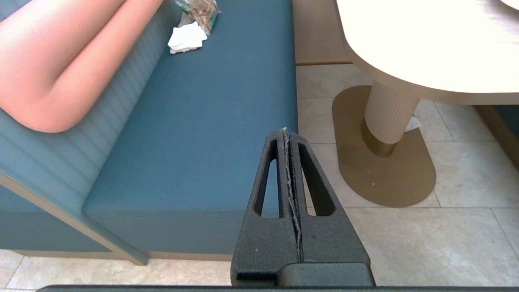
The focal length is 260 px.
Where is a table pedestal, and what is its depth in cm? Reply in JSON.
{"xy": [386, 167], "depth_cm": 106.4}
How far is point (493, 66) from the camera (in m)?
0.344
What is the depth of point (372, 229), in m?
0.916
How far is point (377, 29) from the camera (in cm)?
39.5
